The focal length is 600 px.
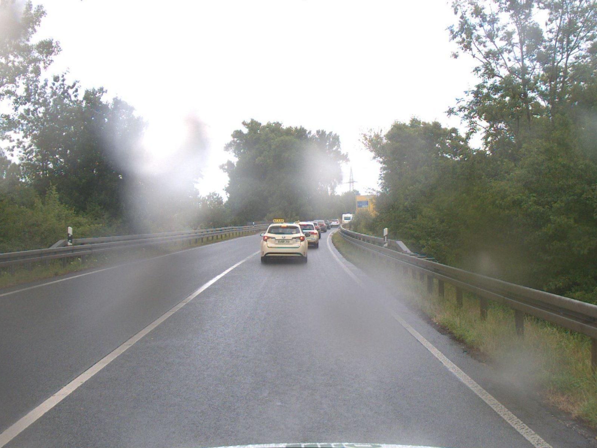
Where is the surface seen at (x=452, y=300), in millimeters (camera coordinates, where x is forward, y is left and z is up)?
(11771, -3010, -1424)

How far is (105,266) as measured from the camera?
20.2 m

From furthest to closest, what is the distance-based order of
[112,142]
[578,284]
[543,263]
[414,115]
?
[414,115]
[112,142]
[543,263]
[578,284]

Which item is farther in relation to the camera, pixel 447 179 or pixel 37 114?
pixel 37 114

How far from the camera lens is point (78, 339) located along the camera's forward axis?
7823 millimetres

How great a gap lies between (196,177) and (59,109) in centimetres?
1077

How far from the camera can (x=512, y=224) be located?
11374 millimetres

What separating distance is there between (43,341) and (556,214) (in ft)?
26.0

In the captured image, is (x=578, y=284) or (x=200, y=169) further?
(x=200, y=169)

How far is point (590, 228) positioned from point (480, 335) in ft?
11.5

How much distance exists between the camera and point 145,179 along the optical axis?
3717 cm

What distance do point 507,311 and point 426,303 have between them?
4.54 ft

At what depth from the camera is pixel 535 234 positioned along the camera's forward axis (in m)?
10.1

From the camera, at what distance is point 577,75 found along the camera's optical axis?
19.8m

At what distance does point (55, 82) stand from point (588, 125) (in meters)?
31.5

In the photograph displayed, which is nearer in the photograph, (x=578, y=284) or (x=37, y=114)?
(x=578, y=284)

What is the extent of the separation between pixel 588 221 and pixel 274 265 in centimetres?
1234

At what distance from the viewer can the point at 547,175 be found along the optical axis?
447 inches

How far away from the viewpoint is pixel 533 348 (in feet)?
22.2

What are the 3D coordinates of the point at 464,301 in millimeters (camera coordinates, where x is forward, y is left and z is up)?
(11244, -3101, -1383)

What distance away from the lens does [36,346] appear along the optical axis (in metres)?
7.41

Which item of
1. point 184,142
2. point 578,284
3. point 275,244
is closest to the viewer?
point 578,284

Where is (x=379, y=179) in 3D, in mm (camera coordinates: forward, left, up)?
(36577, -4915, 2596)
